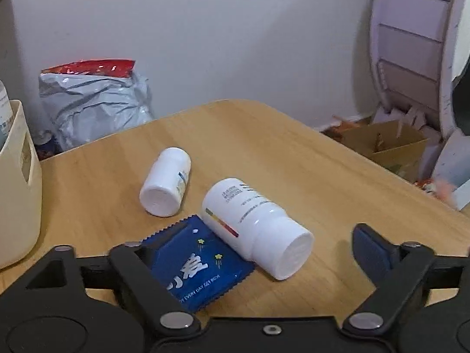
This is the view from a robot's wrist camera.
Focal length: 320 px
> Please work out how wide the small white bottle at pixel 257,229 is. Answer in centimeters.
3.1 centimeters
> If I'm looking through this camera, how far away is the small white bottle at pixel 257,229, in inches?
6.0 inches
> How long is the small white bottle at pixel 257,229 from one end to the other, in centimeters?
6.4 centimeters
